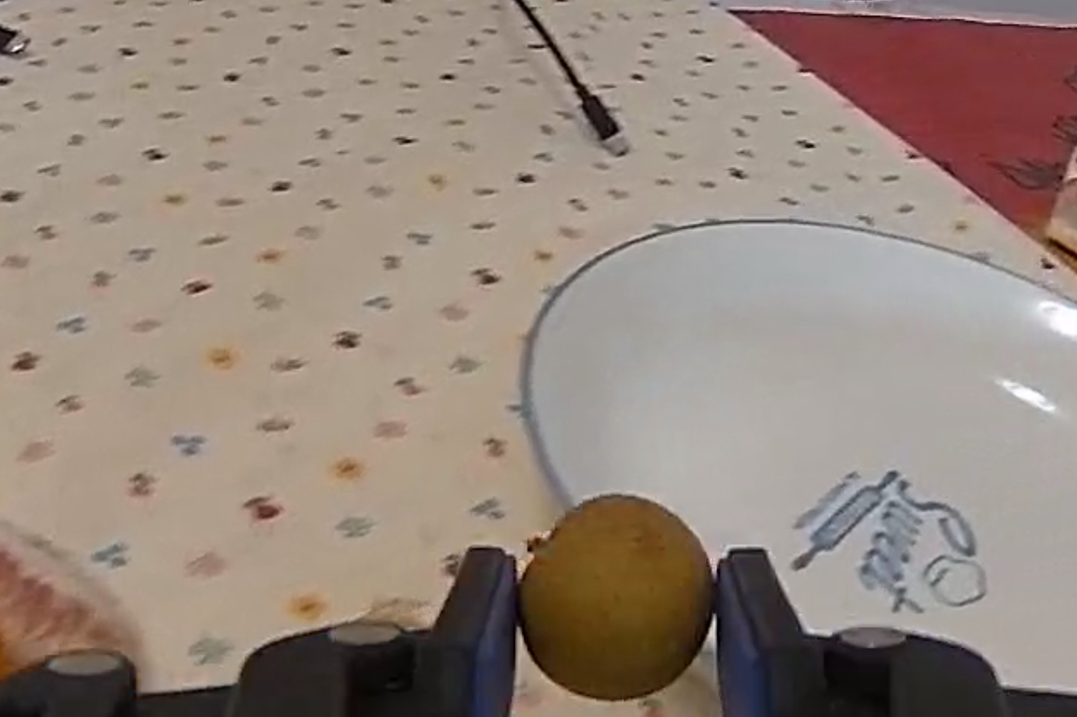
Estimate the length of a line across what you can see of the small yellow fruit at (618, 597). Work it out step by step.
Actual span ~ 2.5 cm
Endpoints: (571, 692), (663, 508)
Span in pixels = sqrt((663 - 571)**2 + (692 - 508)**2) = 206 px
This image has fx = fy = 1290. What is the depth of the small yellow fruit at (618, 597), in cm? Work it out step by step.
Distance from the camera = focal length * actual span / span in pixels = 1290 * 2.5 / 206 = 15.7 cm
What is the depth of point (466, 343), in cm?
35.4
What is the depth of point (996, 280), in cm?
37.6
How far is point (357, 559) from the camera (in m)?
0.274
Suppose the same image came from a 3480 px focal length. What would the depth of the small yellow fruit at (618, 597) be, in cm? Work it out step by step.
Distance from the camera = focal length * actual span / span in pixels = 3480 * 2.5 / 206 = 42.2 cm
